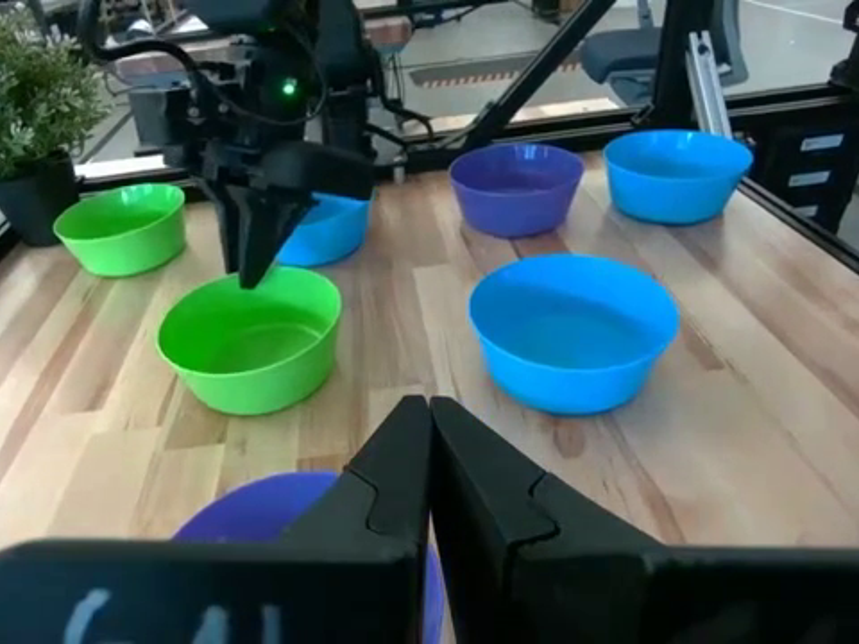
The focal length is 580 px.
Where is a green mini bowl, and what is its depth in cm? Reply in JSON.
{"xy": [251, 340], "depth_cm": 42.8}
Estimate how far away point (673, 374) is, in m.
0.356
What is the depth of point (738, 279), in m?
0.428
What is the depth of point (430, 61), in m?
4.119
